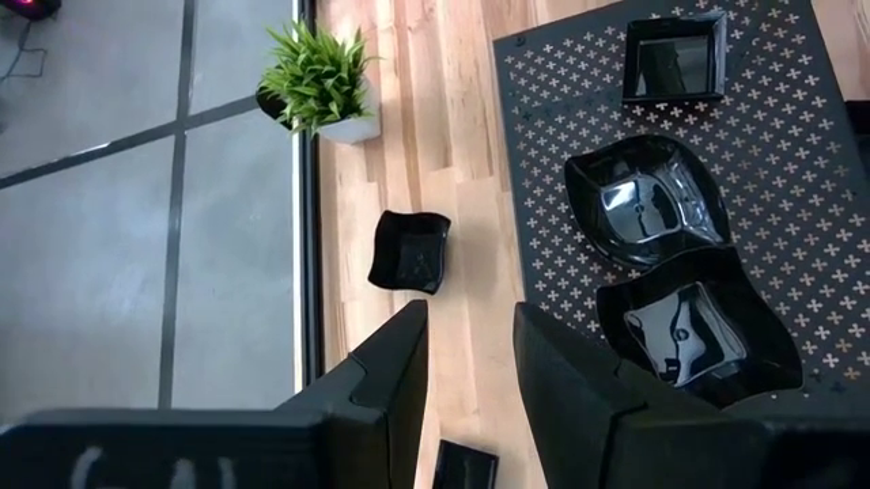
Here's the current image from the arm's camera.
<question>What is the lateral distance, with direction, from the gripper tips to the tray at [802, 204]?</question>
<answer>Right: 0.223 m.</answer>
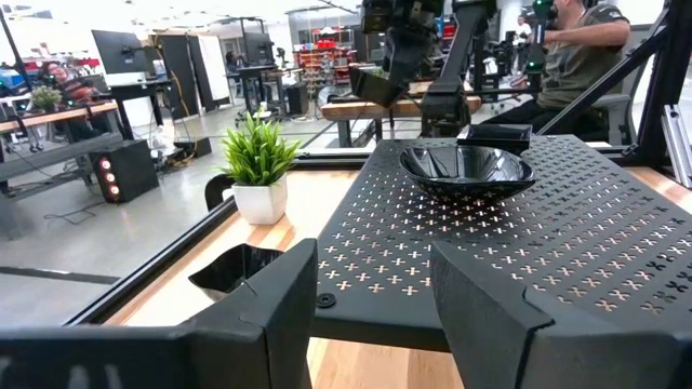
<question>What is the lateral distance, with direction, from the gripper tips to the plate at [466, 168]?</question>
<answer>Right: 0.100 m.</answer>
